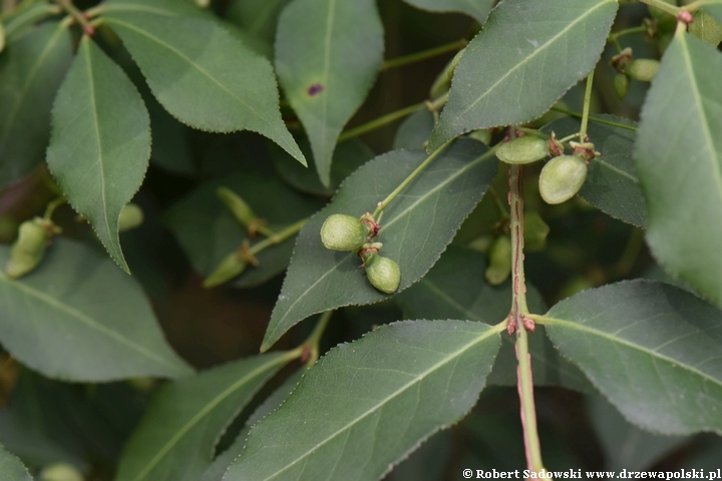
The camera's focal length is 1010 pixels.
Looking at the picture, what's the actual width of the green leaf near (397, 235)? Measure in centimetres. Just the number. 2.3
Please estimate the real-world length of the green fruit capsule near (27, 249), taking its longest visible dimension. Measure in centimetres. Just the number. 1.4
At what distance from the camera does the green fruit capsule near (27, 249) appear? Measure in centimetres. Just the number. 22.8
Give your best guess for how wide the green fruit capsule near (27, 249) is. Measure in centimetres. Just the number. 0.7
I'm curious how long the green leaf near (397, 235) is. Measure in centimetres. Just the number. 5.6
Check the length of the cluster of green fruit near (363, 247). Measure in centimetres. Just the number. 1.7
